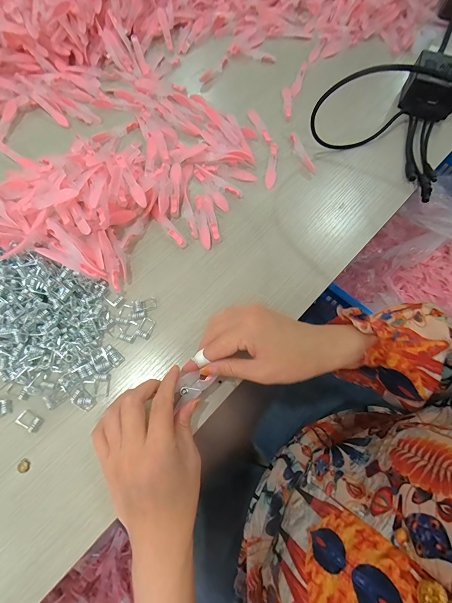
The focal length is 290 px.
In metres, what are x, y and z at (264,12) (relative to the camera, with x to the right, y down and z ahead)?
(0.072, -0.541, 0.537)

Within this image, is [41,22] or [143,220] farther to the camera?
[41,22]

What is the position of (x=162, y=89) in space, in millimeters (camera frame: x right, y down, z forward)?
(-103, -339, 460)

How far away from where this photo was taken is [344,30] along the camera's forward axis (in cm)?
53.1

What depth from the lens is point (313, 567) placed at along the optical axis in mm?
222

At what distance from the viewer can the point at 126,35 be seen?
48.7 centimetres

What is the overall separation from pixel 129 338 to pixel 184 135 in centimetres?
32.0

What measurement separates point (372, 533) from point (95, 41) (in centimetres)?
74.5

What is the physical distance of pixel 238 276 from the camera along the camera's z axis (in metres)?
0.346

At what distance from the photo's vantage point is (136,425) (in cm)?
23.7

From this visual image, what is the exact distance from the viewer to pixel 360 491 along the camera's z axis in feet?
0.821

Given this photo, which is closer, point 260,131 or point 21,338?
point 21,338

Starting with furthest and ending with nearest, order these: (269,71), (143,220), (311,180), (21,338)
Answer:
(269,71) → (311,180) → (143,220) → (21,338)

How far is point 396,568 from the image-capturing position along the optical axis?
180mm

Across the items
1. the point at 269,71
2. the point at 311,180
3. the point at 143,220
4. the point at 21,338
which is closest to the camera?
the point at 21,338

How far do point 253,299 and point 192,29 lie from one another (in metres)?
0.531

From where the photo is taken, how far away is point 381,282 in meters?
0.803

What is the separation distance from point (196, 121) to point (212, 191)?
5.46 inches

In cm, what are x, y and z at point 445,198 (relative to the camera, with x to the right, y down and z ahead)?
(66.7, -31.2, 87.3)

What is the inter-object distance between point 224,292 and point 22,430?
0.811 feet

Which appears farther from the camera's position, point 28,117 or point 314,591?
point 28,117

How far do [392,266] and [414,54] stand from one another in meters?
0.465

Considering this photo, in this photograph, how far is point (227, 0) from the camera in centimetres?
54.0
